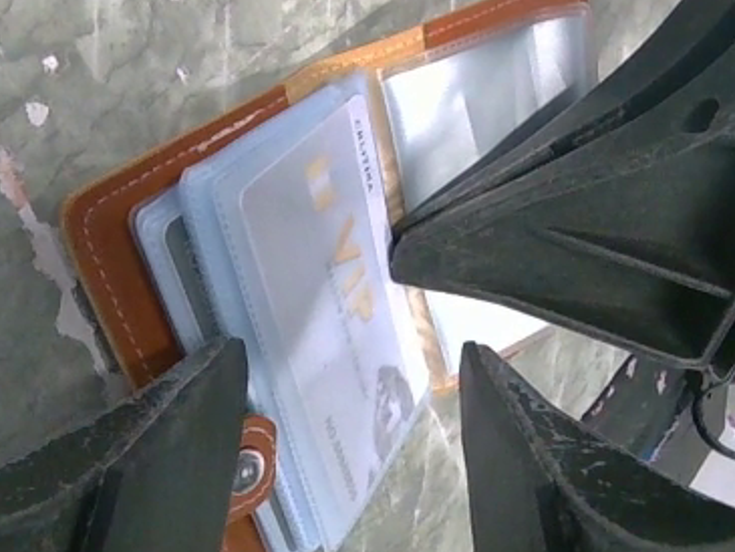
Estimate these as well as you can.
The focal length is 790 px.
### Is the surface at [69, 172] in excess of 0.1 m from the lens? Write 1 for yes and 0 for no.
1

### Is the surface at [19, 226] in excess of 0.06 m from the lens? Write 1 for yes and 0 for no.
1

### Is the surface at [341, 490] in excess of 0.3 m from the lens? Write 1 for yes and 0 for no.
0

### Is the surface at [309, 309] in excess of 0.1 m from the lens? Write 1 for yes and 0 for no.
1

